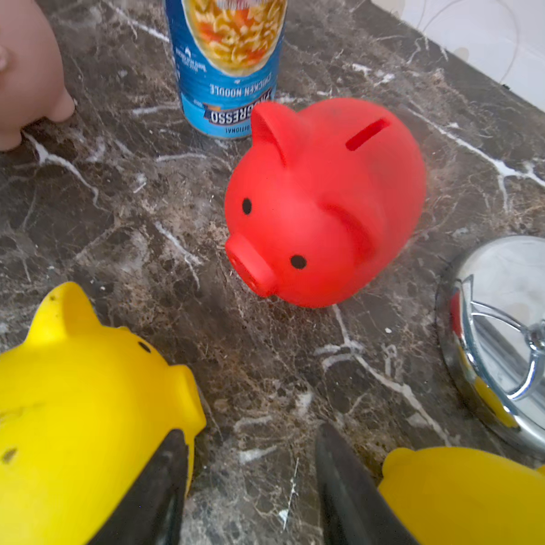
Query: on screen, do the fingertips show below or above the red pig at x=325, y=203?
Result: Below.
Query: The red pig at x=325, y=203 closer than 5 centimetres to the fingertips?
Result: Nope.
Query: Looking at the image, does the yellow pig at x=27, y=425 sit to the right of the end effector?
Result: Nope.
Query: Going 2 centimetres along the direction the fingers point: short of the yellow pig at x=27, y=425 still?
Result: Nope.
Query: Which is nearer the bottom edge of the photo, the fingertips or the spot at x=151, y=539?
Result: The spot at x=151, y=539.
